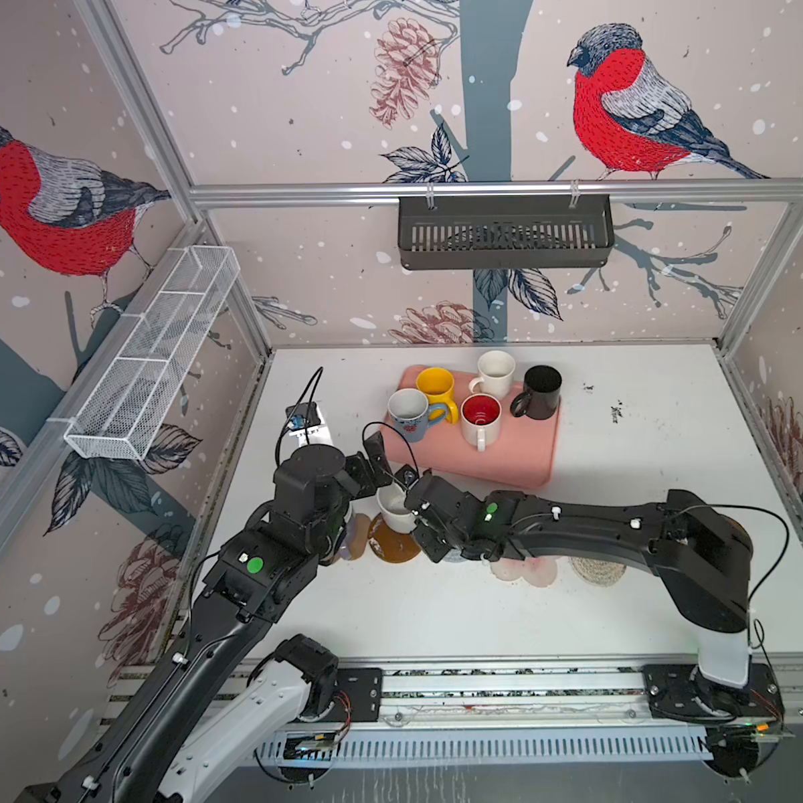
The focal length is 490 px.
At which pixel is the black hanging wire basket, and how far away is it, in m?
(435, 233), 0.963 m
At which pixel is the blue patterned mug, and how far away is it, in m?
(409, 429), 0.984 m
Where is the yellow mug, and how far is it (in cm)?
(438, 383), 105.9 cm
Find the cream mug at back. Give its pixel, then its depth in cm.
(496, 368), 109.7 cm
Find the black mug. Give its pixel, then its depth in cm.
(539, 397), 104.3 cm
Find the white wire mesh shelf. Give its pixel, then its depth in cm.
(121, 416), 70.9 cm
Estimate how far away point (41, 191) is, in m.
0.653
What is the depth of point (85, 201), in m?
0.731
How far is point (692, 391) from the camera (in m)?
1.150
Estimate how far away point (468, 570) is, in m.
0.876
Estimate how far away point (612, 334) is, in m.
1.263
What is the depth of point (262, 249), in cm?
107.3
